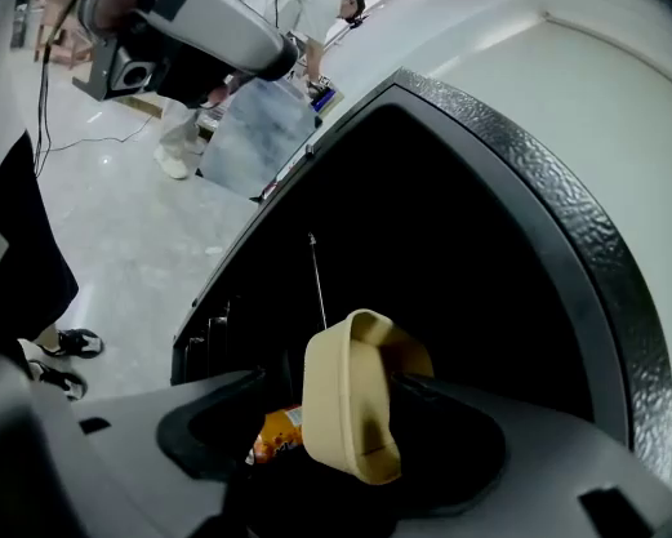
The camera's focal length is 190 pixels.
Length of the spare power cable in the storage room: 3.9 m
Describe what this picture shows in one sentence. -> A gripper holds a tan, open container over a dark, curved-edged space, with a pale shiny floor and people's feet visible in the background.
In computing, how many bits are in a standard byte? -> Eight bits
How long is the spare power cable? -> 3.9 m
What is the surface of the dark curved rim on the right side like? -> It has a bumpy, pebbled texture with a slight shine.
Are the camera and the spot at (267, 204) separated by more than 94 millimeters? Return a boolean. -> True
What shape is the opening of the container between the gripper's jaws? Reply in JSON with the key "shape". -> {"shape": "rounded rectangle"}
